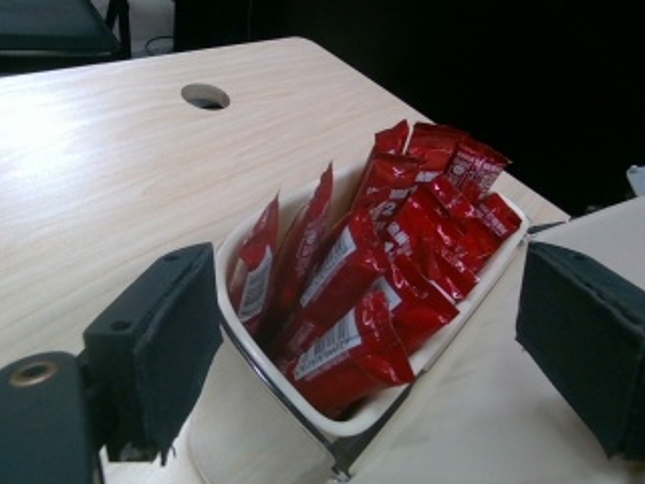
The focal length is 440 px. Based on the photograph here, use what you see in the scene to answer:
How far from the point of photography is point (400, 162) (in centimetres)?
18.2

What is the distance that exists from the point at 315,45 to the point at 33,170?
1.425 ft

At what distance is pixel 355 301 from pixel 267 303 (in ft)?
0.110

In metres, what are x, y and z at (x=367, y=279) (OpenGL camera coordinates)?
(0.014, -0.012, -0.139)

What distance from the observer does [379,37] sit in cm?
105.9

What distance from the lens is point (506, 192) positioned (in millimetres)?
501

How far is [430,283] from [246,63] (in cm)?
46.5

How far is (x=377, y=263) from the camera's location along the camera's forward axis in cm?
13.6

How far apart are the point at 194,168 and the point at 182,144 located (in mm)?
34

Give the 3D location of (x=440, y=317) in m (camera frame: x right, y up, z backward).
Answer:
(0.037, -0.024, -0.137)

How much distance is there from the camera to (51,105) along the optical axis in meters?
0.369

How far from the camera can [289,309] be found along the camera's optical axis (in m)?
0.168

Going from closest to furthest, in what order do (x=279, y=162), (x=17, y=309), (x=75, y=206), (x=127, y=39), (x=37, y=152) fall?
(x=17, y=309) → (x=75, y=206) → (x=37, y=152) → (x=279, y=162) → (x=127, y=39)

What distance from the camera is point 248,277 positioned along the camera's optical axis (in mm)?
124

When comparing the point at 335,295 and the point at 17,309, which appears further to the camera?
the point at 17,309

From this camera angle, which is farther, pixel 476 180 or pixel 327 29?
pixel 327 29

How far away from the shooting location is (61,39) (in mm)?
860
